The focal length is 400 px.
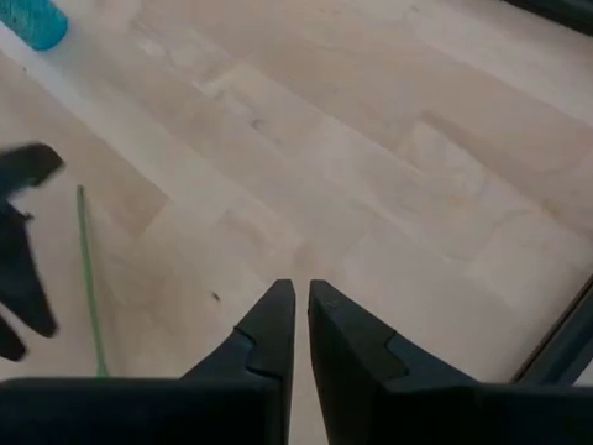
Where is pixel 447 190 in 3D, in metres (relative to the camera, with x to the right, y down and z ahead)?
(0.110, -0.023, 0.302)

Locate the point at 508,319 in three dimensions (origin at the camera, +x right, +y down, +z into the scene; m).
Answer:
(0.138, 0.064, 0.271)

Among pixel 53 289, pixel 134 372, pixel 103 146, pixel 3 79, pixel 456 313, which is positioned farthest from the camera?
pixel 3 79

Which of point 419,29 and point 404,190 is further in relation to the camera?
point 419,29

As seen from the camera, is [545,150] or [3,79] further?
[3,79]

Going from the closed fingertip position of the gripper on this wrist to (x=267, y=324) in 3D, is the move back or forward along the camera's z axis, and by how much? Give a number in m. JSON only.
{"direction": "back", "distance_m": 0.034}

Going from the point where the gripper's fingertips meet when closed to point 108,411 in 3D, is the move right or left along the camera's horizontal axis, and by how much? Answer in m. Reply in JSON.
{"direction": "left", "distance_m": 0.018}

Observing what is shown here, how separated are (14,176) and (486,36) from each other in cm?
35.1

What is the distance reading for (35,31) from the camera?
40.4 cm

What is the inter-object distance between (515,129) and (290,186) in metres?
0.17

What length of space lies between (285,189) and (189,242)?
9.1cm

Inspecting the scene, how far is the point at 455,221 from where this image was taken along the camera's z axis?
0.29 meters

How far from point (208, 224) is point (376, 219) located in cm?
13.5

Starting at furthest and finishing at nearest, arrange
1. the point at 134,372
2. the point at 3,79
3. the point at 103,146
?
the point at 3,79, the point at 103,146, the point at 134,372

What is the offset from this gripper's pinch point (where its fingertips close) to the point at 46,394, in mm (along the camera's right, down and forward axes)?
(-23, -5, -78)

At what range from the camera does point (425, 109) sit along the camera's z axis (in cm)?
32.2

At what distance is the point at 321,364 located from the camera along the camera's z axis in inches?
3.46

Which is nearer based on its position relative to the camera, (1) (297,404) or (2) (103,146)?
(1) (297,404)

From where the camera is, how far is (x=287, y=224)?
1.038 feet

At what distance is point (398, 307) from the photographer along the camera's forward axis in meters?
0.28

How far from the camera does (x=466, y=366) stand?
0.879ft

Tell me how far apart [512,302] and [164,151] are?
0.30 metres

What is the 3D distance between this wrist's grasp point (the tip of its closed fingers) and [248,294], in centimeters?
20.3

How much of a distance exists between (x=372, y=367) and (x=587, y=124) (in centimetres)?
31.8

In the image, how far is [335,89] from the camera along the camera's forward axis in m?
0.34

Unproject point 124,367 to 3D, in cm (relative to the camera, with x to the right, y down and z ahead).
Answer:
(-13.8, 11.6, 30.7)

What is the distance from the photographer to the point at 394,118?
0.33 m
